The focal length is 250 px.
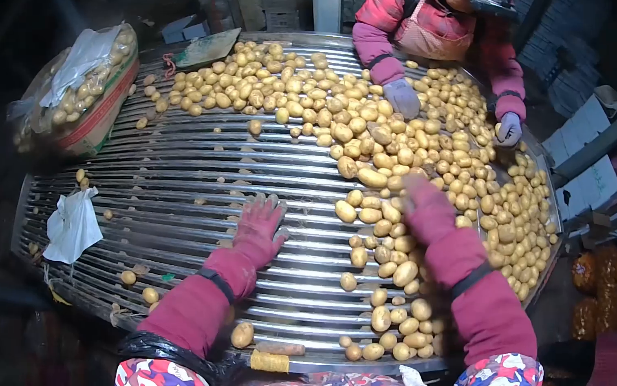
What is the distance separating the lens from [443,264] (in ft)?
1.090

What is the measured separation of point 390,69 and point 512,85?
0.386 metres

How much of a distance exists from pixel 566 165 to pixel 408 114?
90.5 cm

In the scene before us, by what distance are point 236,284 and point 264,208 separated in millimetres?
186

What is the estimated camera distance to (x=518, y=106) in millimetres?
482

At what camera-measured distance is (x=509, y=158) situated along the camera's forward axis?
0.611 m

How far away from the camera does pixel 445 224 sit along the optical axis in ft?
1.226

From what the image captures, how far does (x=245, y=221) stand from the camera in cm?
51.8

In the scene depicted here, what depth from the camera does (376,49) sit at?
640mm

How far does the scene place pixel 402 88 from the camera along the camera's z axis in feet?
2.044

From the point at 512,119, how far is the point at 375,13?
0.478m

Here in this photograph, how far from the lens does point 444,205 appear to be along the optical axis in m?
0.391

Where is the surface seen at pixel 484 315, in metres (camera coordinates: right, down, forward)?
(0.240, 0.163, 0.252)

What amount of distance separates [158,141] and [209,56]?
37.0 centimetres

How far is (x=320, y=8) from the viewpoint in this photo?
747 millimetres

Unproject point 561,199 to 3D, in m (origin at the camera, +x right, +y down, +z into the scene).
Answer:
(1.525, -0.024, 0.939)

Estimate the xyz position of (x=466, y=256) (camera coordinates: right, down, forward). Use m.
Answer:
(0.243, 0.093, 0.322)
